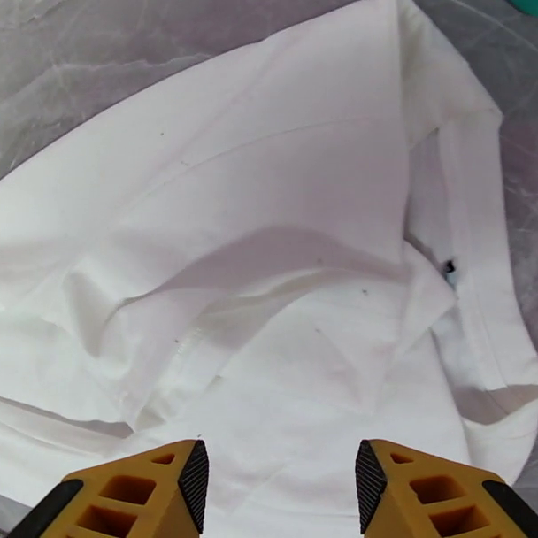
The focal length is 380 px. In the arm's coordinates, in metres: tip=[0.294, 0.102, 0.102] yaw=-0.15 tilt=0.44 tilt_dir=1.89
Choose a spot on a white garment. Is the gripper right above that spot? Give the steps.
White garment: at (197, 267)
Spot straight below the gripper: (325, 352)
Gap right in the image: about -0.068 m
Gap up in the image: about 0.042 m
Image right, in the arm's axes = (cos(yaw), sin(yaw)) = (cos(-0.15), sin(-0.15)) = (0.989, -0.149)
Image up, in the arm's axes = (-sin(yaw), cos(yaw)) = (0.149, 0.989)
Move = gap right * image right + gap up * image up = -0.068 * (0.989, -0.149) + 0.042 * (0.149, 0.989) = (-0.061, 0.052) m
Target = tip + move = (0.294, 0.102) + (-0.061, 0.052) = (0.233, 0.154) m
Length of the move = sqrt((-0.061)^2 + 0.052^2) = 0.080 m
Lined up (within 0.02 m)? 0.080 >= 0.02, so no
